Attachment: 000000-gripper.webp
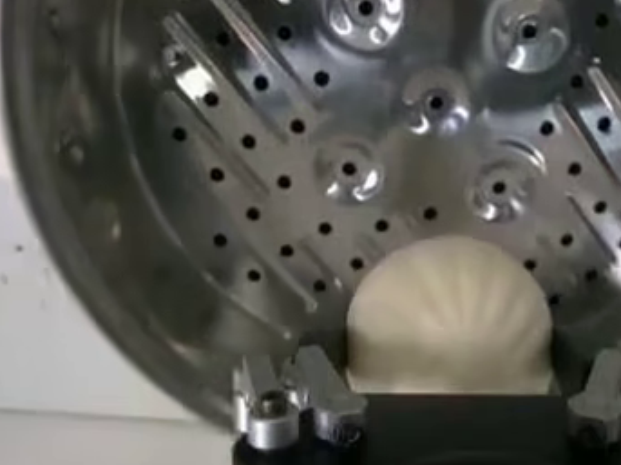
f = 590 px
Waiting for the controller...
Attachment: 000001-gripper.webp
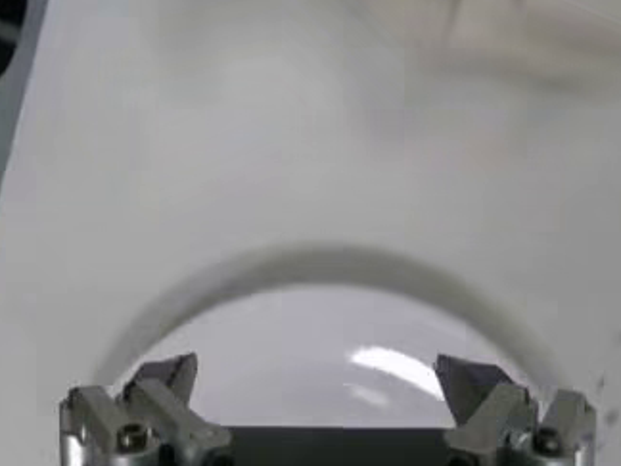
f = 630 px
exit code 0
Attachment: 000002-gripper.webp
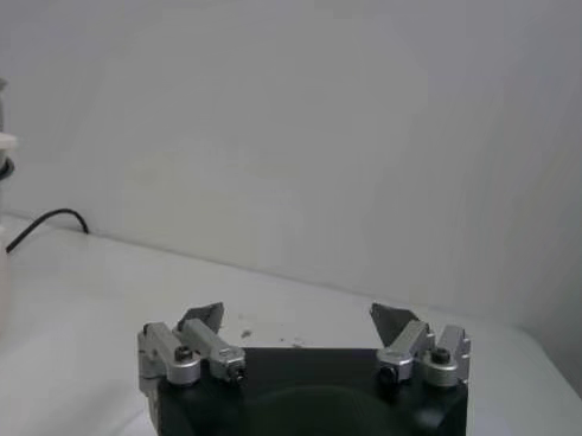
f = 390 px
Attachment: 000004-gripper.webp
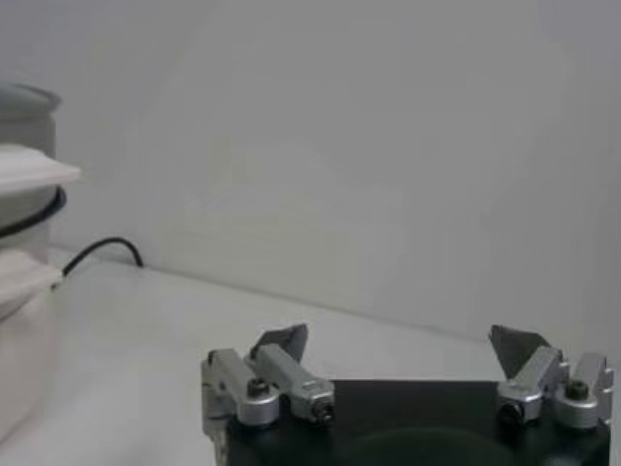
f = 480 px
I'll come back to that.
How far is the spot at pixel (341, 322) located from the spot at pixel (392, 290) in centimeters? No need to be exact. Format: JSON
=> {"value_cm": 7}
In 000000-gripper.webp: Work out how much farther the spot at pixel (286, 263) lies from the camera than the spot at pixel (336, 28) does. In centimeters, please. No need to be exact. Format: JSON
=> {"value_cm": 5}
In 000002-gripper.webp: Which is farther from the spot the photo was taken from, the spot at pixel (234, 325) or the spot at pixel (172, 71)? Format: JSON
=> {"value": "spot at pixel (172, 71)"}
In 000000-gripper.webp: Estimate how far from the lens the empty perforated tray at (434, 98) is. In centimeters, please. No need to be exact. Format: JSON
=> {"value_cm": 26}
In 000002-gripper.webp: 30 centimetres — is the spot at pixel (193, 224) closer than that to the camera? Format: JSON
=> {"value": false}
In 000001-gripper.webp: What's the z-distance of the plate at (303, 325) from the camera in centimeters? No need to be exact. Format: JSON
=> {"value_cm": 38}
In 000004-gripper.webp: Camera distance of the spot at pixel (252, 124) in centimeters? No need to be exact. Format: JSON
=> {"value_cm": 56}
